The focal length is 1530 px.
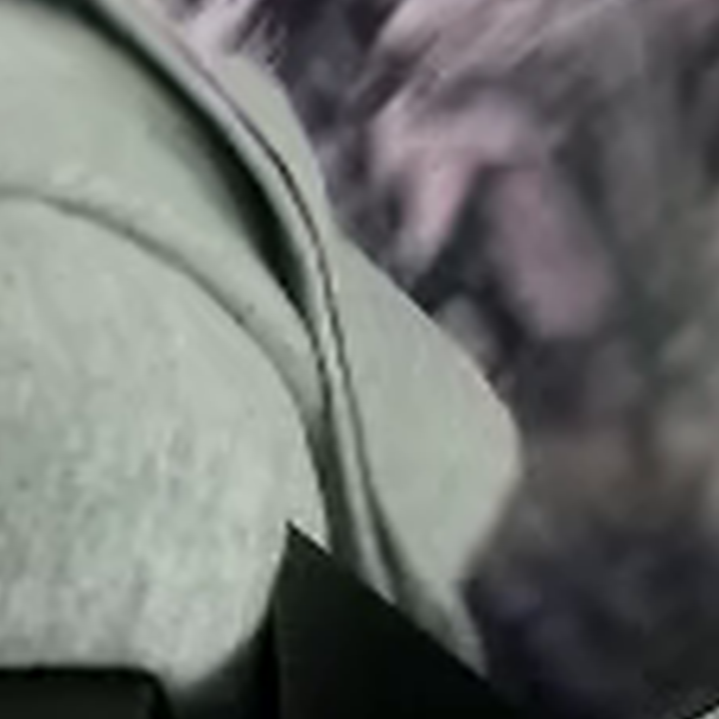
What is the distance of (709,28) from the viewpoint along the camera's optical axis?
2.467 feet

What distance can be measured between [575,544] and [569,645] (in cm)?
4.0

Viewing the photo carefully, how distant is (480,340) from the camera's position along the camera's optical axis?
0.591 meters

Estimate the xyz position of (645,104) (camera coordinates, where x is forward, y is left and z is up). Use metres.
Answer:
(0.702, -0.128, 0.115)

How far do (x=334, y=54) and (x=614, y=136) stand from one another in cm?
16.2

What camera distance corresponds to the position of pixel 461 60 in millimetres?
623

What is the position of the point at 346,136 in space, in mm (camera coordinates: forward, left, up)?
(568, 5, 83)

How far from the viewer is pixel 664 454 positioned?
652mm

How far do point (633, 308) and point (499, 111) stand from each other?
0.103m

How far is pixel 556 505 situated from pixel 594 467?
0.030 meters

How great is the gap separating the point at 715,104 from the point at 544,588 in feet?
0.915

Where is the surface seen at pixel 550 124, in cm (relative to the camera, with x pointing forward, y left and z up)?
(65.1, -8.0, 9.9)

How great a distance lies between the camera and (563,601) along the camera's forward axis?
0.587 metres

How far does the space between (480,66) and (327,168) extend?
0.107m

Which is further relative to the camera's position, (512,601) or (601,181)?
(601,181)

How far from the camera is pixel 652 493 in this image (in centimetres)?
63.9

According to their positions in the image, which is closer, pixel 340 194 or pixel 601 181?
pixel 340 194

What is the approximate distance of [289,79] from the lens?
0.556 meters

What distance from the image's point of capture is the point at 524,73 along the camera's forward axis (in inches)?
25.52

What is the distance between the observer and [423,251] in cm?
58.2
